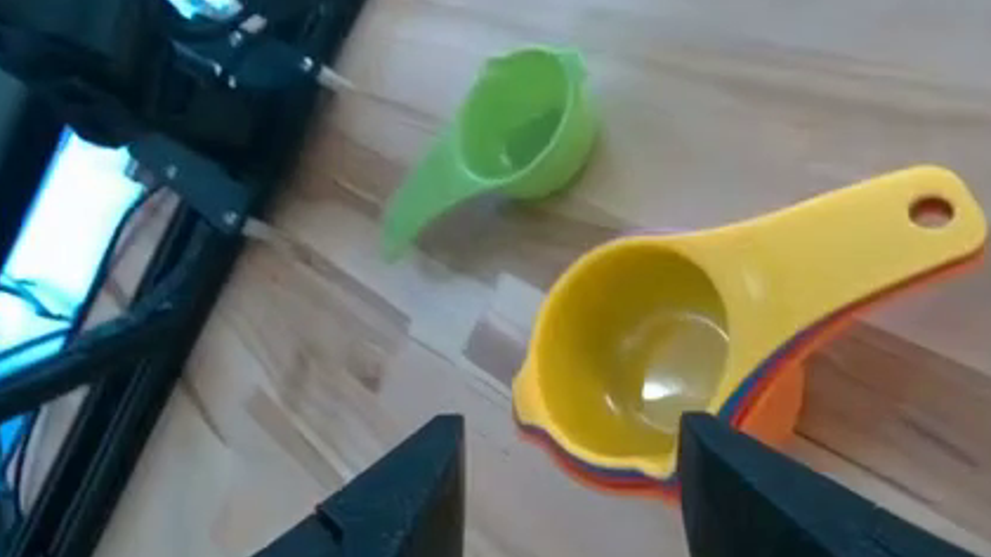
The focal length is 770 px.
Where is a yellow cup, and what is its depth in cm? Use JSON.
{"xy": [647, 359], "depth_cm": 26.4}
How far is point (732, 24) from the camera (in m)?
0.318
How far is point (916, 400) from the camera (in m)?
0.238
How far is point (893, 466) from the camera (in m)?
0.237
